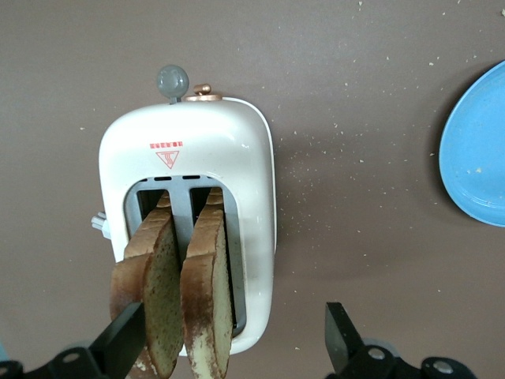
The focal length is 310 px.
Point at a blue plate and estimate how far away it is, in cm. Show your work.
Location: (472, 144)
Edge pixels: (472, 85), (472, 216)
Apparent span = 216 - 85 = 131 px
Physical span ≈ 15.1 cm
Distance = focal length · physical span / apparent span = 310 · 15.1 / 131 = 35.7 cm
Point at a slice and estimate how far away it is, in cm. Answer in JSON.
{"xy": [206, 303], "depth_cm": 17.3}
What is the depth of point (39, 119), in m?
0.381
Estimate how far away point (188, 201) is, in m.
0.234
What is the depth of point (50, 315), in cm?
47.1
